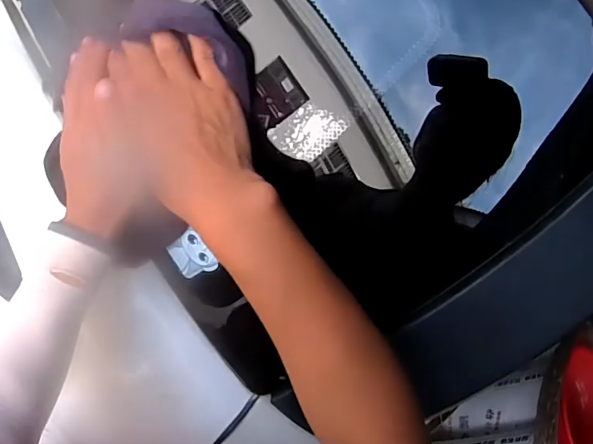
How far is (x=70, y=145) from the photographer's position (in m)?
0.349

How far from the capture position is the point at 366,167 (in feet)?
5.017

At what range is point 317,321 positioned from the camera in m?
0.306

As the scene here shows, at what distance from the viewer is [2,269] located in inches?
16.85

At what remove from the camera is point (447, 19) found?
1025 millimetres

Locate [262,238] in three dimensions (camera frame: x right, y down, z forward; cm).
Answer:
(-2.2, 1.0, 31.2)

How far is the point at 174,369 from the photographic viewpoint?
0.444 metres

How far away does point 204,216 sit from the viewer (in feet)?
1.037

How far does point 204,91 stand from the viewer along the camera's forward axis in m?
0.323

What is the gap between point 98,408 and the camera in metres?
0.473

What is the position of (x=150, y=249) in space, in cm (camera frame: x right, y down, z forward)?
(-12.5, 2.4, 40.8)

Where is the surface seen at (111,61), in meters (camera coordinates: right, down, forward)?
(-0.138, -0.129, 0.350)
